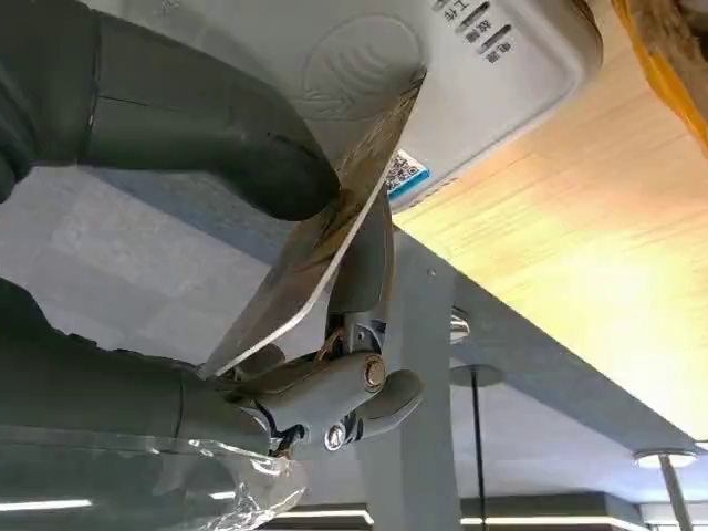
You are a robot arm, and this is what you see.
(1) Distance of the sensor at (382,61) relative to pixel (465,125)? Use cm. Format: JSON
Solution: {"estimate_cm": 2.9}
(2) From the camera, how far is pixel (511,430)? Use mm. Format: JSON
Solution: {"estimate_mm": 2682}
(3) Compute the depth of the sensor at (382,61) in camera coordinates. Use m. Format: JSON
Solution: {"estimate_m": 0.115}
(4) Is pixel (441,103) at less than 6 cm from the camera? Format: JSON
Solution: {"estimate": false}
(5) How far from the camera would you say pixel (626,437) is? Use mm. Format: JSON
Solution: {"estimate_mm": 2703}
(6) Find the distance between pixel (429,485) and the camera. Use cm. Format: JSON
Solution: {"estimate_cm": 111.3}
